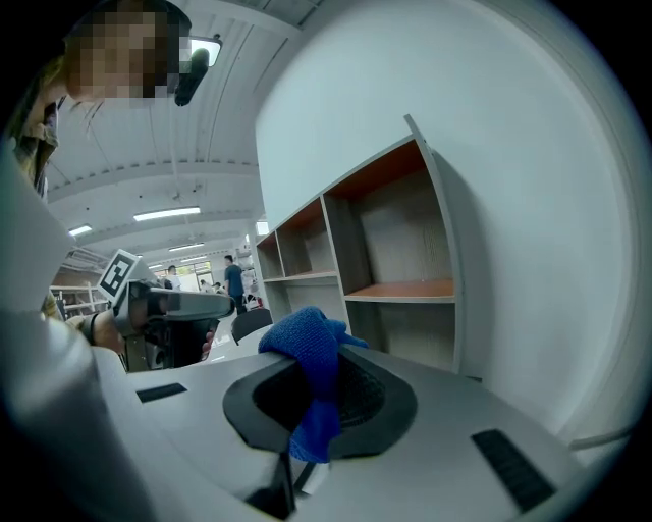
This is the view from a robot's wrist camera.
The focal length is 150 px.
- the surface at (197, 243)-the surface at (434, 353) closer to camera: the surface at (434, 353)
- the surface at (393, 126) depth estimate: 324 mm
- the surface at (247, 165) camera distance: 2185 mm
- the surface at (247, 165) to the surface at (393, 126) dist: 2712 mm
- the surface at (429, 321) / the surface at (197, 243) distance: 5010 mm
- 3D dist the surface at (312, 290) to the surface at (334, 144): 627 mm
